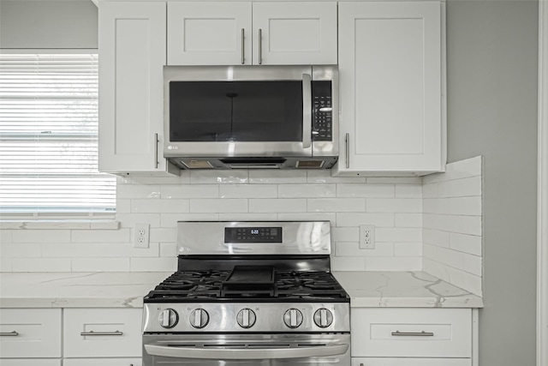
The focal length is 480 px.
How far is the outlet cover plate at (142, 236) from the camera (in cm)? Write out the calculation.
Edge pixels: (141, 223), (141, 248)
True span ≈ 13.3 cm
Span in the image = 248 − 223 = 25 px
Distance from the camera = focal length × true span / span in the image = 480 × 13.3 / 25 = 255.4 cm
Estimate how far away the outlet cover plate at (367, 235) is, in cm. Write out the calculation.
Edge pixels: (366, 224), (366, 249)
True span ≈ 13.0 cm
Span in the image = 249 − 224 = 25 px
Distance from the camera = focal length × true span / span in the image = 480 × 13.0 / 25 = 249.6 cm
